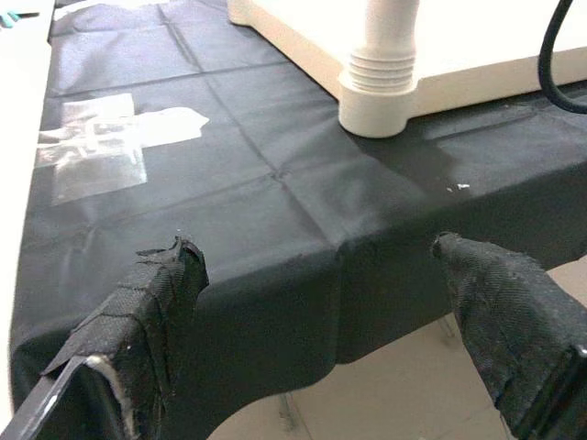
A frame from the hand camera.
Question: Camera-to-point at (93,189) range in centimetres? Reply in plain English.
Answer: The depth of the point at (93,189) is 25.2 cm.

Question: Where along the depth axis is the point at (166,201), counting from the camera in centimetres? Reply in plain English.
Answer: The z-distance from the camera to the point at (166,201) is 24.3 cm.

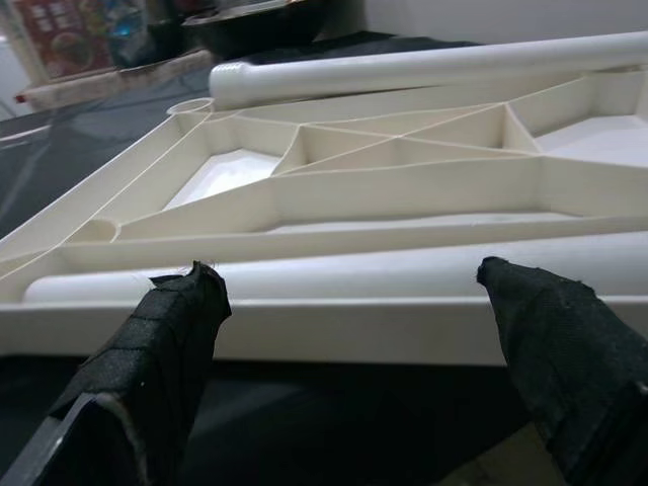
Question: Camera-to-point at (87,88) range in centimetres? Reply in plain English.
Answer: The depth of the point at (87,88) is 102.6 cm.

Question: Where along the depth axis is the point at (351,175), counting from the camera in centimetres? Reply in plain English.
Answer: The z-distance from the camera to the point at (351,175) is 21.5 cm.

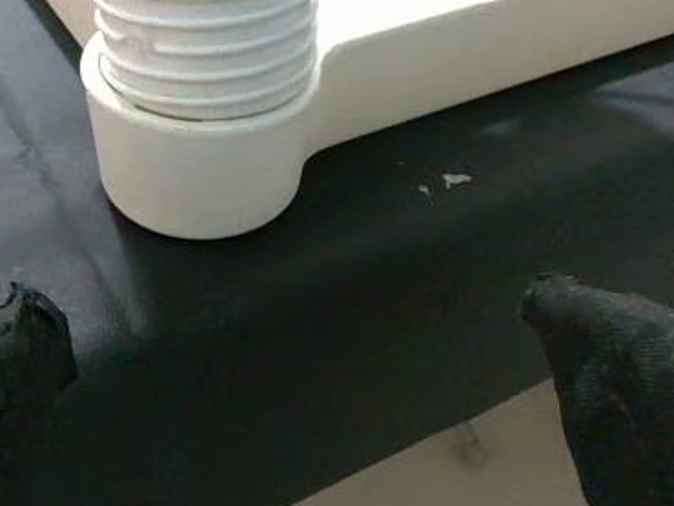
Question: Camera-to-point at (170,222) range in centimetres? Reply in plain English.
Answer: The depth of the point at (170,222) is 18.7 cm.

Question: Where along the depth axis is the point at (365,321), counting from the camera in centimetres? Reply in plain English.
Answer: The z-distance from the camera to the point at (365,321) is 21.2 cm.

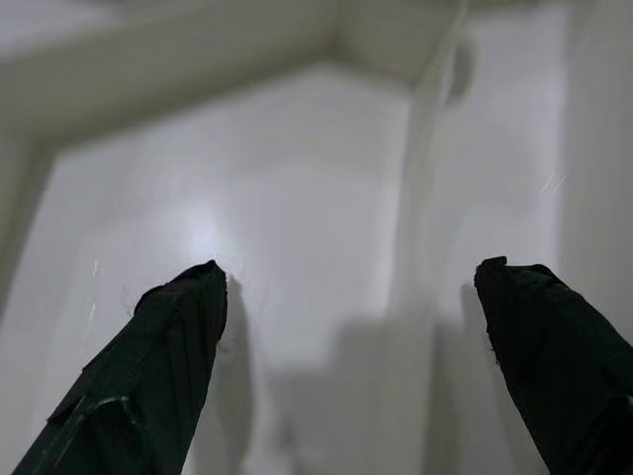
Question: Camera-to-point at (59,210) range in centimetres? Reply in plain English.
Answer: The depth of the point at (59,210) is 12.7 cm.

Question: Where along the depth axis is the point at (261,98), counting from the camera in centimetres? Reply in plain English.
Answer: The z-distance from the camera to the point at (261,98) is 14.1 cm.

